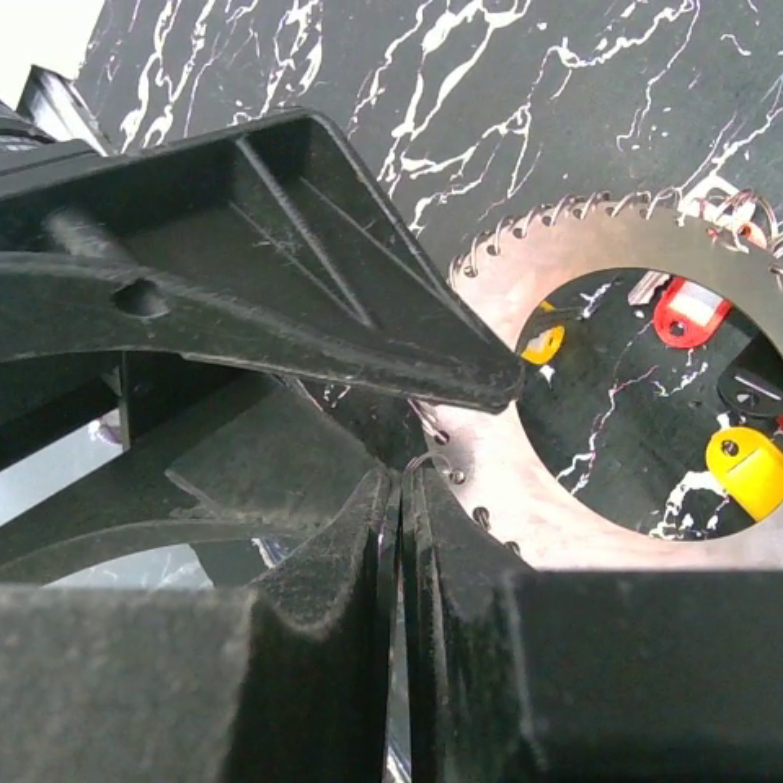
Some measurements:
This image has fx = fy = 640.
Q1. In image coordinates, must the silver key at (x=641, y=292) move up or down to reach the yellow tag at (x=747, y=464)?
A1. down

Q2. To reach the red tag at (x=689, y=310), which vertical direction in the picture must the yellow tag at (x=747, y=464) travel?
A2. up

Q3. Is the yellow tag at (x=747, y=464) too wide for fingers limited to a 0.7 inches opening?
A3. yes

